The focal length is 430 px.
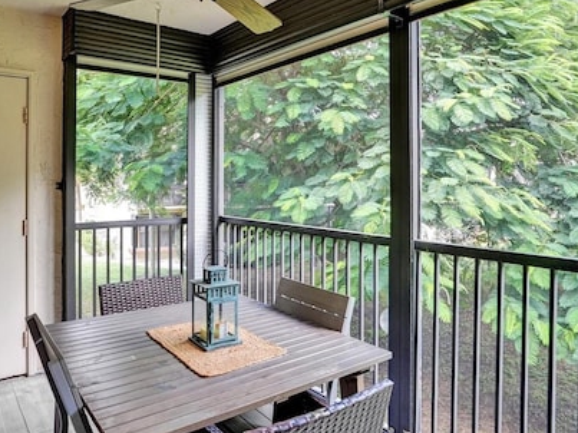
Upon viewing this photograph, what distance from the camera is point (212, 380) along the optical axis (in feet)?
4.67

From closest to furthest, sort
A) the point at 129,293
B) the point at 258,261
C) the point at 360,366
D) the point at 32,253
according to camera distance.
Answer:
the point at 360,366, the point at 129,293, the point at 32,253, the point at 258,261

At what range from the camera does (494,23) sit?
3.10m

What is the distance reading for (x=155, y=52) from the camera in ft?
10.8

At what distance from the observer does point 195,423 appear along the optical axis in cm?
119

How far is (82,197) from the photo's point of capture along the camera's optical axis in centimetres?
318

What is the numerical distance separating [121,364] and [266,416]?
2.28ft

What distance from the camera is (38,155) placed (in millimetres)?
2961

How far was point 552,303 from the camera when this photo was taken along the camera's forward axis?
194 cm

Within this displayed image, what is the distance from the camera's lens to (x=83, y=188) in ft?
10.5

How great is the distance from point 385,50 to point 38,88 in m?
2.64

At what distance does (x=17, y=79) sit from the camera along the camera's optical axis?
9.34 ft

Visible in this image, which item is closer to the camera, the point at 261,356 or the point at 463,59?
the point at 261,356

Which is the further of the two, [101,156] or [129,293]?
[101,156]

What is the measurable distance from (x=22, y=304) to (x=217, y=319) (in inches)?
80.6

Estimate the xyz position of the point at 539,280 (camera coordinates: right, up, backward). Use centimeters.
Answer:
(145, -36, -273)

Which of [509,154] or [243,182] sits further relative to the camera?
[243,182]

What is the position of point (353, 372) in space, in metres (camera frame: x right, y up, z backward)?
(0.22, -0.54, -1.58)

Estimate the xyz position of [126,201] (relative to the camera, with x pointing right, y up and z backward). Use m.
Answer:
(-1.34, 0.12, -3.44)

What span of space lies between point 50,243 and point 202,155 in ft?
4.61

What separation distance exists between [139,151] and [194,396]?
2.65 m

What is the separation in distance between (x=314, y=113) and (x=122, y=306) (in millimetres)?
2356

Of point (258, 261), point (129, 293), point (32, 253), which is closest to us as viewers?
point (129, 293)
